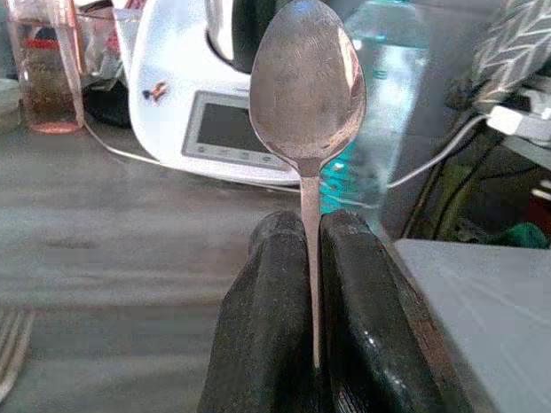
(1) Tell me which of pixel (273, 70) and pixel (69, 19) sits nearer to the lens.
Solution: pixel (273, 70)
(2) When you look at this photo, can you tell me which of the two, pixel (310, 225) or pixel (343, 253), is positioned farther away from the camera that took it?
Solution: pixel (310, 225)
(3) Guess how far pixel (72, 28) is from the lens. I need it in mm. Roughly is fine.
Solution: 475 millimetres
(4) What distance is pixel (209, 63) from the camera at (mm)? Roughly is fine.
Solution: 427 millimetres
(5) What depth does the camera see pixel (308, 104) at (mm)? Roughly is fine.
Solution: 120 millimetres
(6) How long would a straight line from pixel (308, 104) to pixel (72, 28) be (mm)? Roughly is fine.
Solution: 498 millimetres
